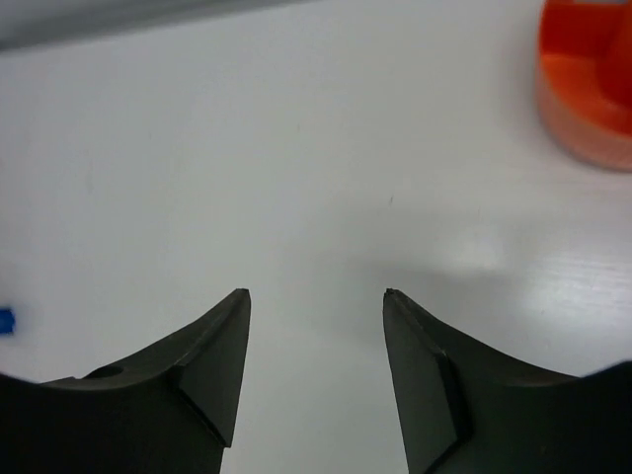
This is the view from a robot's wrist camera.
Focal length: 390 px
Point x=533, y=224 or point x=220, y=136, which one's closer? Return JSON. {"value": "point x=533, y=224"}
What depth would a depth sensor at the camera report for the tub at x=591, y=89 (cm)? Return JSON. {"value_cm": 28.7}
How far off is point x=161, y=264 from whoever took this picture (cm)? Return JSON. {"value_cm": 50.6}
